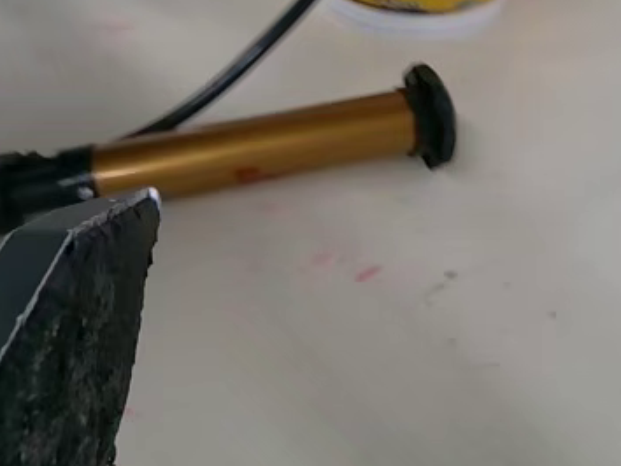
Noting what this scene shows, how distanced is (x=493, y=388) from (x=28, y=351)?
0.186 m

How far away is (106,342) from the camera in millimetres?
81

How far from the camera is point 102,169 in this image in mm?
272

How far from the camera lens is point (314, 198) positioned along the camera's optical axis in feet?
0.945

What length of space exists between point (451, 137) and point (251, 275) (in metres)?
0.102

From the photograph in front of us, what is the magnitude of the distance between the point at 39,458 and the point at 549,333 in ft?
0.667

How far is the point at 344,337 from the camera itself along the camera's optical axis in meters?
0.241

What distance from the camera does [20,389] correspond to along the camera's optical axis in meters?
0.063

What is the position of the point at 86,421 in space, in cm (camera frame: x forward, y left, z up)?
(7.7, 2.4, -2.0)

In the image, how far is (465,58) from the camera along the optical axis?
355 millimetres

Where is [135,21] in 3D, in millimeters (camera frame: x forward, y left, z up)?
(385, 100, 121)

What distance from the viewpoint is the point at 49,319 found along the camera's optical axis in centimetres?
6.8

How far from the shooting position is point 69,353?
72 millimetres

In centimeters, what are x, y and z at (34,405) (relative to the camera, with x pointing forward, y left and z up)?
(6.6, 2.6, -1.6)

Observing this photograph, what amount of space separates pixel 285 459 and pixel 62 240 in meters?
0.154

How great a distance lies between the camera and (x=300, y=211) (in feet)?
0.930

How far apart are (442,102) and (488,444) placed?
136 millimetres
